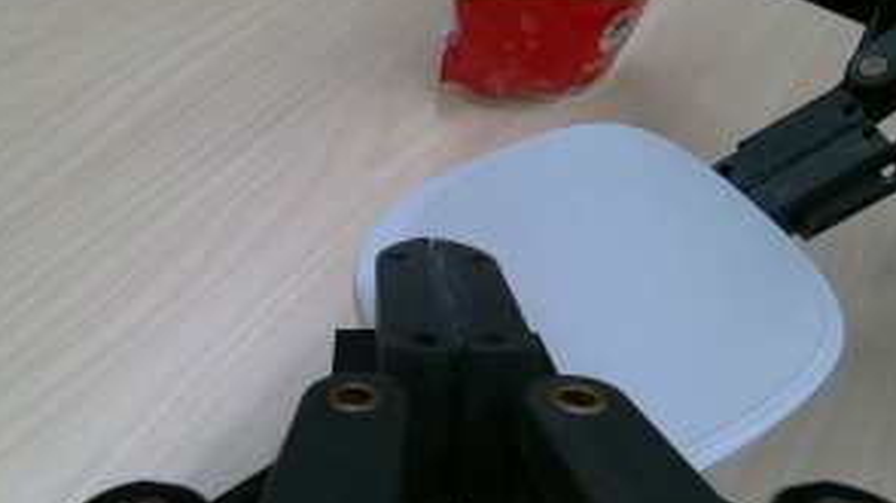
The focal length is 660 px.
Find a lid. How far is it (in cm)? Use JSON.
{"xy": [681, 306], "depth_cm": 11.2}
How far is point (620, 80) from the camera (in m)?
0.348
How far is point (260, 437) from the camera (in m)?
0.221
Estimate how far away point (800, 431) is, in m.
0.241
